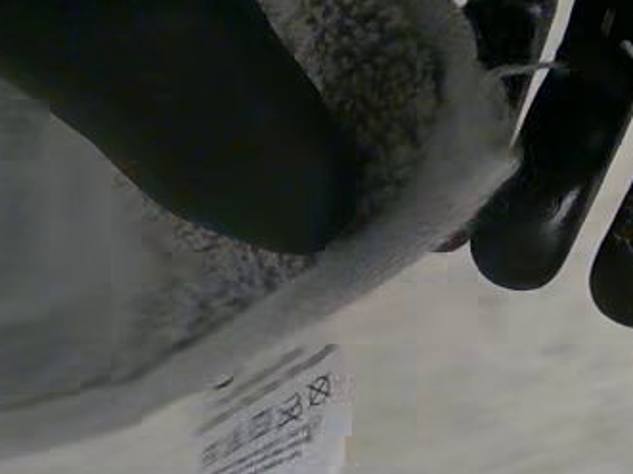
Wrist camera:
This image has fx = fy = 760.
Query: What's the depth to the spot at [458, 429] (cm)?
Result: Roughly 55 centimeters.
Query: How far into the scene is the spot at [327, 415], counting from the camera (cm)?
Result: About 54 centimeters from the camera.
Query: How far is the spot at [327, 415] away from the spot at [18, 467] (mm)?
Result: Somewhere around 206 millimeters.
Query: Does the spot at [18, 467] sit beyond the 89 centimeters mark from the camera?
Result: no
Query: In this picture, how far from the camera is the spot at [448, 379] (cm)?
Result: 55 centimeters or so.
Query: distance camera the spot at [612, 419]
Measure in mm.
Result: Estimated at 560 millimeters.
